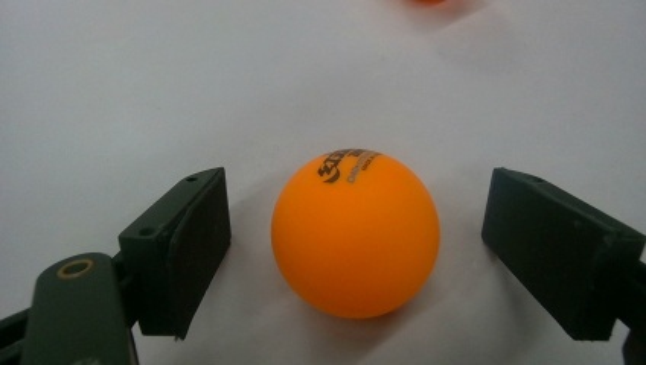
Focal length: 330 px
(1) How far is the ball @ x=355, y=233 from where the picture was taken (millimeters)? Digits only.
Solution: 64
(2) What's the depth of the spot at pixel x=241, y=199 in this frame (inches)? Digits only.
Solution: 4.2
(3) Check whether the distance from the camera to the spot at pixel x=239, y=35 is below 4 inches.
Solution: Nope
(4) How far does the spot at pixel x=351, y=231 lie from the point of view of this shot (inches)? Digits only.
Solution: 2.5
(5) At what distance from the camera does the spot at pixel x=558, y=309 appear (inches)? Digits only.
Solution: 2.6
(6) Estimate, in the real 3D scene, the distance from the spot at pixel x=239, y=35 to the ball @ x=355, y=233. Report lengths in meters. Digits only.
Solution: 0.115
